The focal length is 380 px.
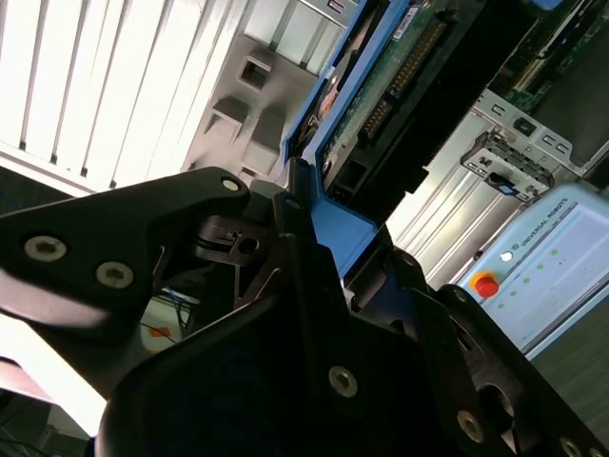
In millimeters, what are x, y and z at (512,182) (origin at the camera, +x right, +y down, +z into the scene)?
(205, -43, 368)

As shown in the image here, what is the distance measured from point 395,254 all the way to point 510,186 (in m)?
0.281

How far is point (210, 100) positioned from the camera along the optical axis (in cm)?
45.2

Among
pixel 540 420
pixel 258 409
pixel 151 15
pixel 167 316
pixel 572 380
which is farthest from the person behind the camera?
pixel 572 380

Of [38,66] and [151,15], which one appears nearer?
[151,15]

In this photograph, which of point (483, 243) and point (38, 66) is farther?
point (483, 243)

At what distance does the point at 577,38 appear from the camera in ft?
1.312

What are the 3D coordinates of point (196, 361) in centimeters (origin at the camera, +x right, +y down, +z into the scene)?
(-1.9, 2.4, 6.6)

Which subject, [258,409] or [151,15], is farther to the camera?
[151,15]

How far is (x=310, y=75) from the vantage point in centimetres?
43.5

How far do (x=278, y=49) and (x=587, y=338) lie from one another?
212.8 centimetres

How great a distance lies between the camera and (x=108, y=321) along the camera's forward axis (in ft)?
0.219

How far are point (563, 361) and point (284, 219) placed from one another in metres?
2.350

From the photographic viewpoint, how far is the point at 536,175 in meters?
0.363

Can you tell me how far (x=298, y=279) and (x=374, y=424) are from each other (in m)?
0.033

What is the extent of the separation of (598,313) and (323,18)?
200.7 cm

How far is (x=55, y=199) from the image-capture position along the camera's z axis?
1.454 meters

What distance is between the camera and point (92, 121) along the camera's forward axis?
47.3 cm

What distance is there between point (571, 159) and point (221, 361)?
0.357m

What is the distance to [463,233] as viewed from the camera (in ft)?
1.809

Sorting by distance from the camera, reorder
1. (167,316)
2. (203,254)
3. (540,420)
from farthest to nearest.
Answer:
(167,316) → (203,254) → (540,420)

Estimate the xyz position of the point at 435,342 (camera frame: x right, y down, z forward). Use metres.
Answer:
(0.032, 0.028, 0.091)

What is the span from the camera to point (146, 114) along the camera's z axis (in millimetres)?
468
